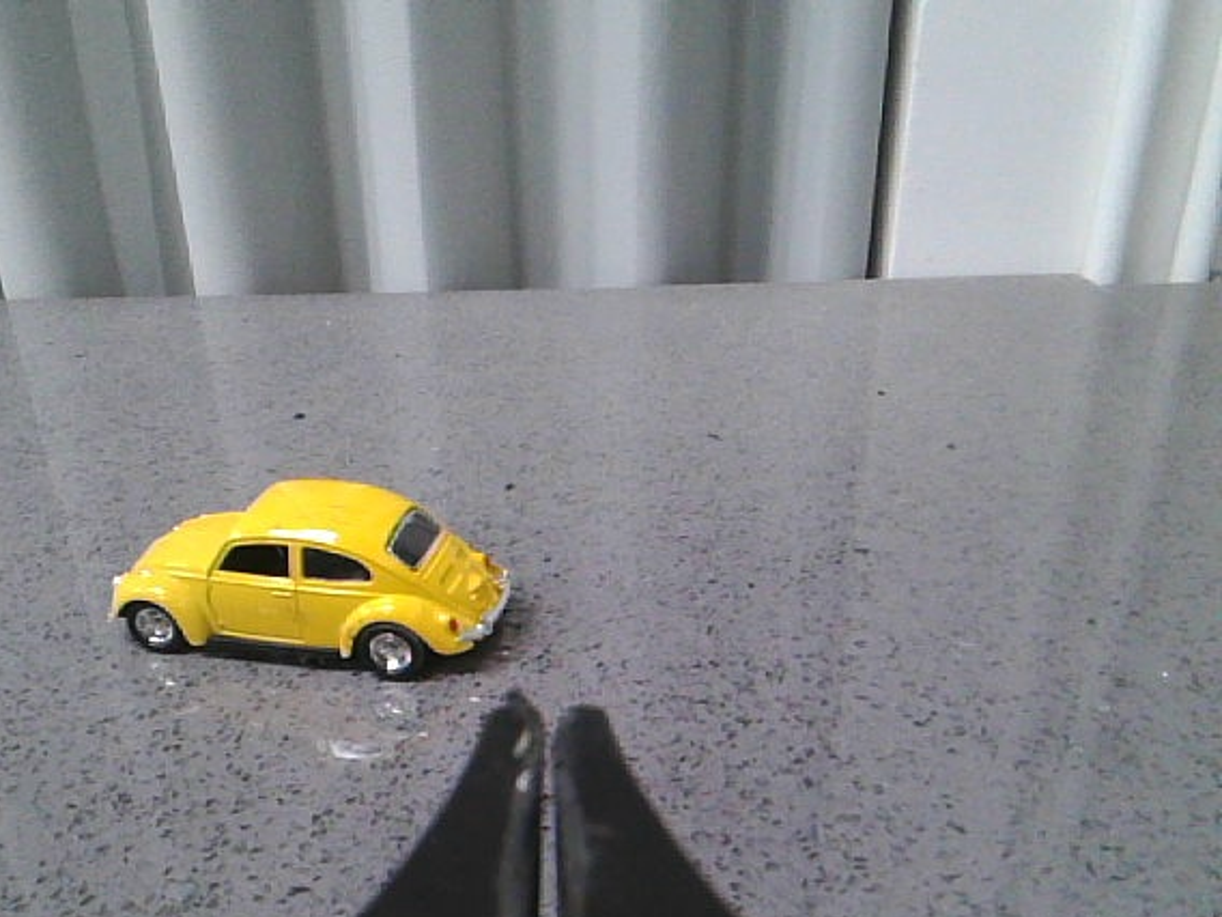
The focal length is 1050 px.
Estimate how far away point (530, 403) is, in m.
0.471
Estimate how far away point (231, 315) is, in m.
0.626
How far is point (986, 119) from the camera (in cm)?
59.5
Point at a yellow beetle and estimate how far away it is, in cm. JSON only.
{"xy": [330, 565], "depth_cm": 27.8}
